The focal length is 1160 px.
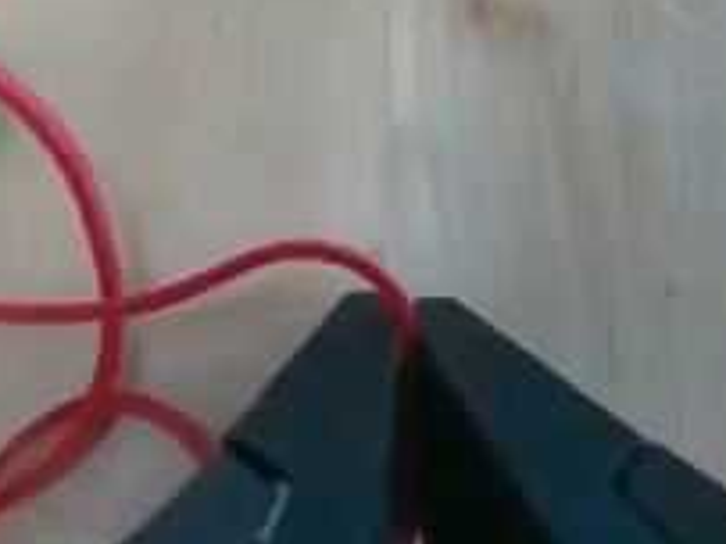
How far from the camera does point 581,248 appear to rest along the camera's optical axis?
0.12 m

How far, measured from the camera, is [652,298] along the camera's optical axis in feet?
0.38

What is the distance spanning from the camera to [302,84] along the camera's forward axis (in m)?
0.12

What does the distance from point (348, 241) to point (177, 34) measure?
27mm

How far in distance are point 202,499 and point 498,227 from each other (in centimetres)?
5.4

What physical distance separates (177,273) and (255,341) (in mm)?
10

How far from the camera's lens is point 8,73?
4.53 inches

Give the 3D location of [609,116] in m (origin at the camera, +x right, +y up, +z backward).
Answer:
(0.025, 0.016, -0.117)

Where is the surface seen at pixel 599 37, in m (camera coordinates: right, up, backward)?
(0.024, 0.024, -0.118)

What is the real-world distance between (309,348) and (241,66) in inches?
1.41

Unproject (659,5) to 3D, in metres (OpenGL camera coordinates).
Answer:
(0.030, 0.027, -0.118)

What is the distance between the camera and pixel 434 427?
0.10 metres

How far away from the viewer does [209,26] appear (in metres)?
0.12

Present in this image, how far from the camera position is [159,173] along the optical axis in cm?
11.4

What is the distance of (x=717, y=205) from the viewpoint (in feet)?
0.38

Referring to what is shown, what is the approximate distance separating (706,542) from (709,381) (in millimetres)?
50

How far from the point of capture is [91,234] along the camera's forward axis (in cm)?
11.1
